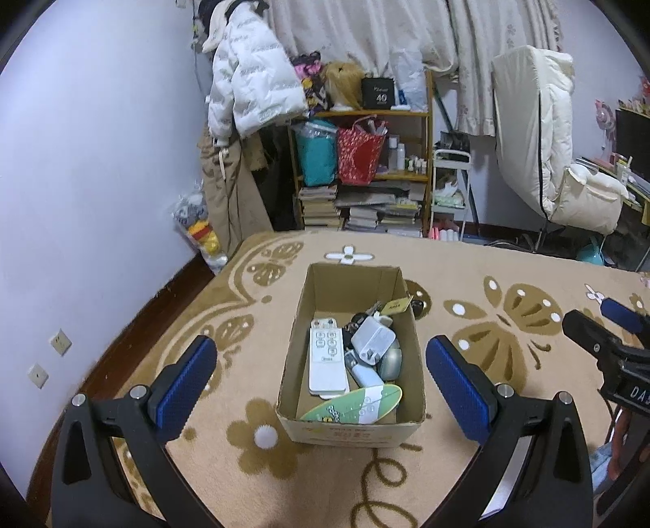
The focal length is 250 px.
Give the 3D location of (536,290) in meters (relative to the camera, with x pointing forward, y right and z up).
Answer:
(0.417, 0.495, -0.057)

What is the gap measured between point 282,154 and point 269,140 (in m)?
0.111

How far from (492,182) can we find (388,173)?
2.344 ft

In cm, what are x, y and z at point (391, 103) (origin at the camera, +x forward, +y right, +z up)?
(94.3, 32.1, 74.0)

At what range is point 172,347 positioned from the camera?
41.1cm

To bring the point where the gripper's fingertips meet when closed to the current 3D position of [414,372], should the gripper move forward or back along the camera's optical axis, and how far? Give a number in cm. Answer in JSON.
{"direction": "forward", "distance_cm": 12.6}

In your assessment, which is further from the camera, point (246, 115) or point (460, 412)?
point (246, 115)

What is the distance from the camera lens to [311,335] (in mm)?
363

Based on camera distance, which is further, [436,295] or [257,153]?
[257,153]

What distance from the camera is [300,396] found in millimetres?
313

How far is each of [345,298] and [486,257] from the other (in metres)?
0.415

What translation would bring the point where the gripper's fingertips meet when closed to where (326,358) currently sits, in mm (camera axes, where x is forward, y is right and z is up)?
(200, 6, -93)

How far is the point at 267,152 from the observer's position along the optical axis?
1.241 metres

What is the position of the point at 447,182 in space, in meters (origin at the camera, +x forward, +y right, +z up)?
(1.111, 0.641, 0.419)

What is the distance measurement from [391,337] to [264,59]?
1.015m

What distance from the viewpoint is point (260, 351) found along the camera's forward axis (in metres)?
0.393

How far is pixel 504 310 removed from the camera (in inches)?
15.62

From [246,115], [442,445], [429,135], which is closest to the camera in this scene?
[442,445]

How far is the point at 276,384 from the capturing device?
34.1 cm

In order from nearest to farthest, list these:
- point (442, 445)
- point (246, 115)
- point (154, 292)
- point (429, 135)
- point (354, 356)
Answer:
point (442, 445) < point (354, 356) < point (246, 115) < point (429, 135) < point (154, 292)

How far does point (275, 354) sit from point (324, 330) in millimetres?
93

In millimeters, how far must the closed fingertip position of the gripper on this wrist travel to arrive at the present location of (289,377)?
162

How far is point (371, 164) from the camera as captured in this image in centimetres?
105.4

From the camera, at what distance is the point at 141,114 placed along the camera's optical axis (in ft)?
2.643

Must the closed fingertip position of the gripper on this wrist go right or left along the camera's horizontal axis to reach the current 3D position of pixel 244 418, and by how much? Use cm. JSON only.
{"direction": "left", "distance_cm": 10.8}

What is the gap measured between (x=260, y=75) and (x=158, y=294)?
44.34 inches

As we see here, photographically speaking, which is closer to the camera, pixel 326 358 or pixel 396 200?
pixel 326 358
